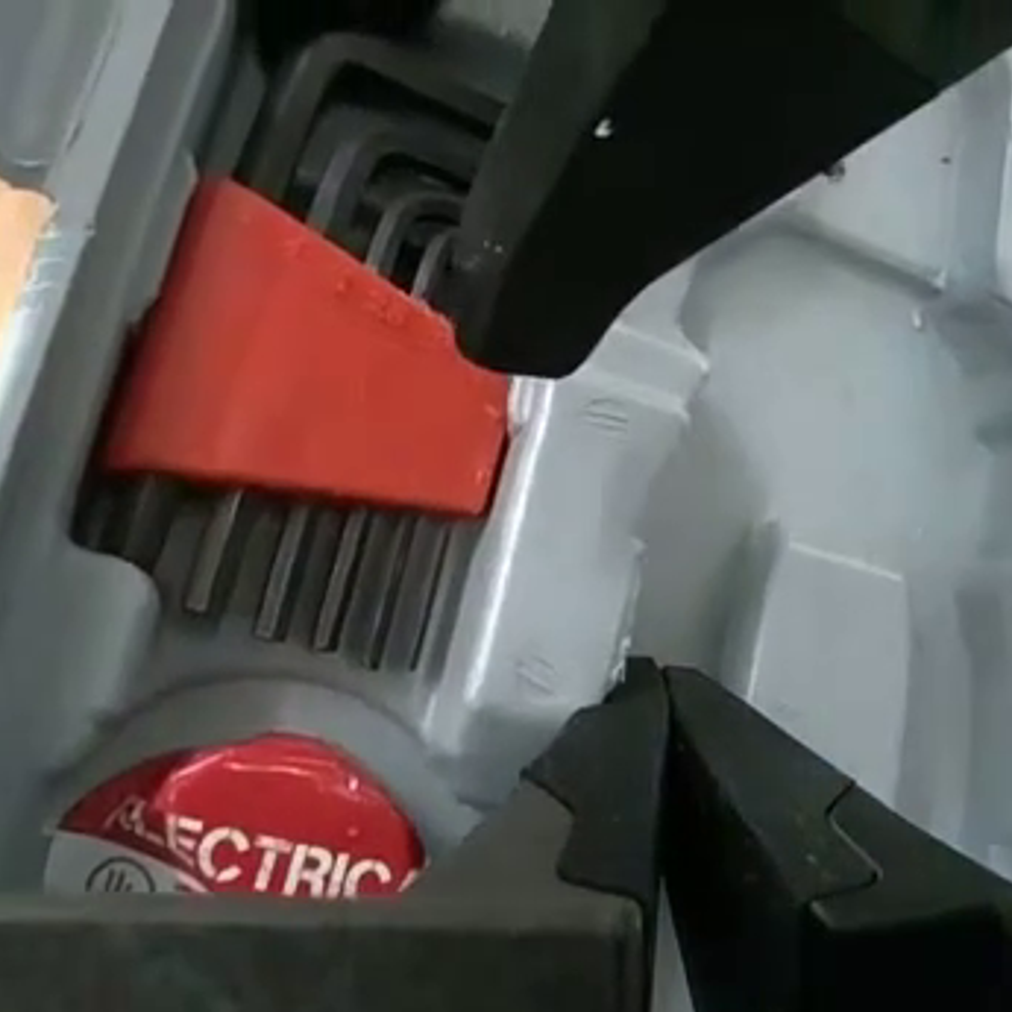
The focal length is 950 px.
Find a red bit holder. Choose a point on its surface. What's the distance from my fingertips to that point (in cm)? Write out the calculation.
Where the fingertips would meet: pixel (650, 703), depth: about 11.0 cm
Red bit holder: pixel (303, 391), depth: about 9.4 cm
Ahead = object depth - fingertip depth = 9.4 - 11.0 = -1.6 cm
Right of the fingertips: about -3.6 cm
Down from the fingertips: about -3.4 cm
Total distance = sqrt(ahead^2 + right^2 + down^2) = sqrt((-1.6)^2 + (-3.6)^2 + (-3.4)^2) = 5.2 cm
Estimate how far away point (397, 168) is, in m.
0.109
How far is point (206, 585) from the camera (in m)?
0.092
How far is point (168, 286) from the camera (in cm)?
9.1
